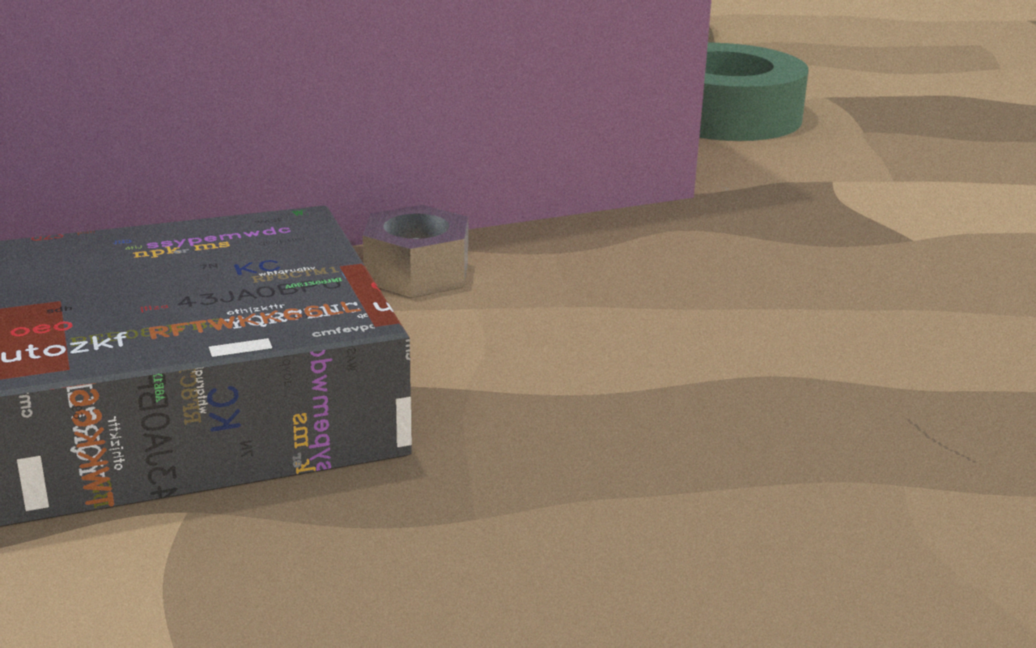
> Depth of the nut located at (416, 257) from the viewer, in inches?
about 12.8in
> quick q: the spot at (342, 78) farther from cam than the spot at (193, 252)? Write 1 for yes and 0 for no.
1
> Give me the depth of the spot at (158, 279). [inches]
about 10.6in
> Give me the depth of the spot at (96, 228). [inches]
about 12.9in
